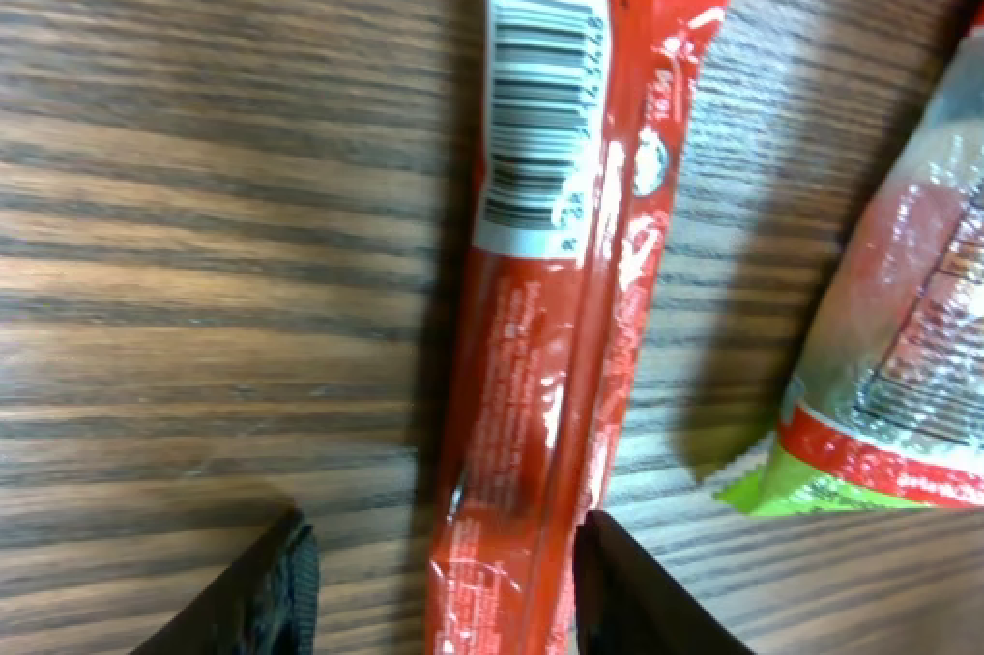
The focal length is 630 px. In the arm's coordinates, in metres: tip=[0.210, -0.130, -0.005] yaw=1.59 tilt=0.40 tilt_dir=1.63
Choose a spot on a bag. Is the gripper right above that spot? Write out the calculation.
Bag: pixel (923, 418)
Where the gripper would land: (435, 531)
Error right in the picture ≈ 0.083 m
Error up in the picture ≈ 0.011 m
Picture right, in the arm's axes = (cos(yaw), sin(yaw)) = (cos(1.59), sin(1.59)) = (-0.019, 1.000)
Picture up, in the arm's axes = (-sin(yaw), cos(yaw)) = (-1.000, -0.019)
Move = error right · picture right + error up · picture up = 0.083 · (-0.019, 1.000) + 0.011 · (-1.000, -0.019) = (-0.013, 0.083) m
Target = tip + move = (0.210, -0.130) + (-0.013, 0.083) = (0.197, -0.047) m
Distance to move = √((-0.013)² + 0.083²) = 0.084 m
Lined up (within 0.02 m)? 0.084 ≥ 0.02, so no
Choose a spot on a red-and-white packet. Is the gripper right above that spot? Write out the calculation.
Red-and-white packet: pixel (596, 35)
Where the gripper would land: (435, 531)
Error right in the picture ≈ 0.019 m
Error up in the picture ≈ 0.071 m
Picture right, in the arm's axes = (cos(yaw), sin(yaw)) = (cos(1.59), sin(1.59)) = (-0.019, 1.000)
Picture up, in the arm's axes = (-sin(yaw), cos(yaw)) = (-1.000, -0.019)
Move = error right · picture right + error up · picture up = 0.019 · (-0.019, 1.000) + 0.071 · (-1.000, -0.019) = (-0.071, 0.018) m
Target = tip + move = (0.210, -0.130) + (-0.071, 0.018) = (0.139, -0.112) m
Distance to move = √((-0.071)² + 0.018²) = 0.073 m
Lined up (within 0.02 m)? 0.073 ≥ 0.02, so no
